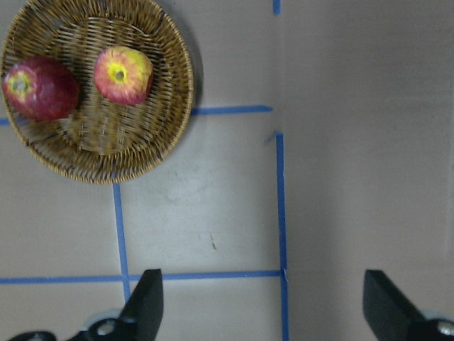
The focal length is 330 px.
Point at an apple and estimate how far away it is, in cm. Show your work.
Location: (123, 69)
Edges: (95, 68), (151, 82)
Apparent span = √((151 - 95)² + (82 - 68)²) = 58 px
Actual span ≈ 6.7 cm
Distance from the camera = focal length × actual span / apparent span = 330 × 6.7 / 58 = 38.1 cm
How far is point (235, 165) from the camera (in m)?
0.476
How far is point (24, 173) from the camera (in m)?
0.485
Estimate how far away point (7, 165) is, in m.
0.483
